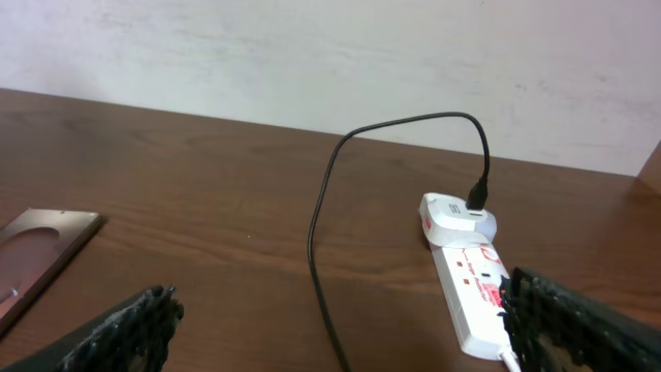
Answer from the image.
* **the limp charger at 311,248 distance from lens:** 13.8 inches.
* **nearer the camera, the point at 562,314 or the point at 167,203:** The point at 562,314.
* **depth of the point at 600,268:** 15.1 inches.
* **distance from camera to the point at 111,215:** 14.2 inches.
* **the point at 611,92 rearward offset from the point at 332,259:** 8.2 inches.
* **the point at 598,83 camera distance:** 21.5 inches.
